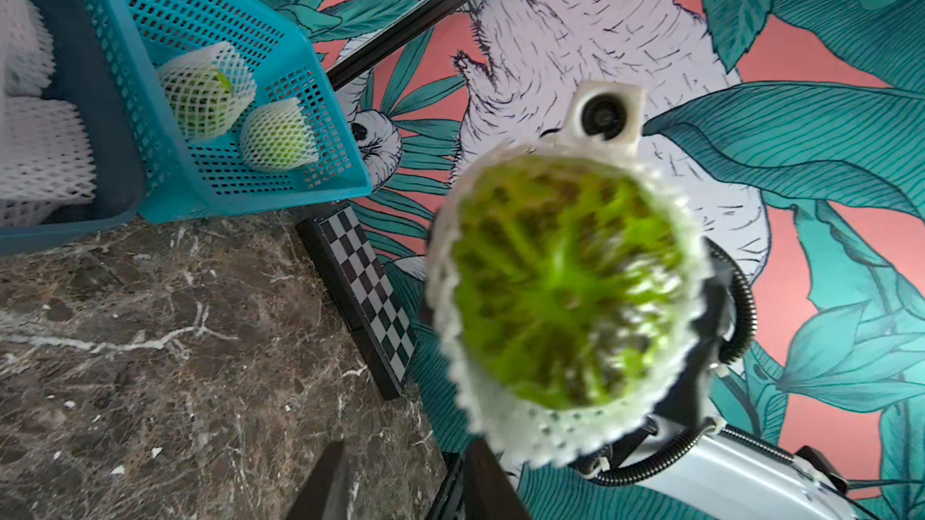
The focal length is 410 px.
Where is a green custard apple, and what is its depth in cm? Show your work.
Location: (607, 287)
Edges: (460, 281), (685, 281)
Size in pixels = 685 - 460 = 225 px
True size ≈ 6.1 cm
Depth = focal length × true size / size in pixels = 410 × 6.1 / 225 = 11.1 cm
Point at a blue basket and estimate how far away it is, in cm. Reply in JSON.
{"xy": [163, 7], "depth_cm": 43.6}
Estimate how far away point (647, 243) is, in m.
0.112
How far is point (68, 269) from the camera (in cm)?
30.8
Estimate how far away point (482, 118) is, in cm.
75.9
